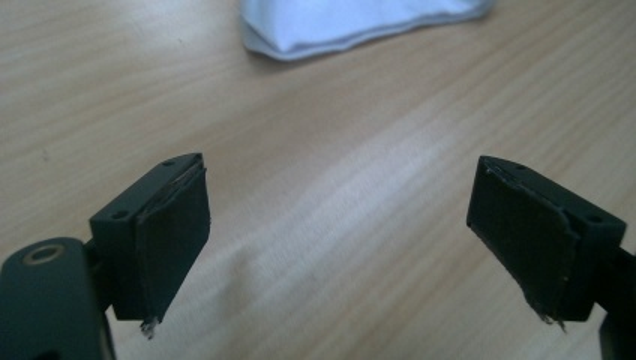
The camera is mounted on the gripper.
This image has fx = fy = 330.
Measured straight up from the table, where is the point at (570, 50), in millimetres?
0 mm
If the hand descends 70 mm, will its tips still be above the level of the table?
No
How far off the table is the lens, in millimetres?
138 mm
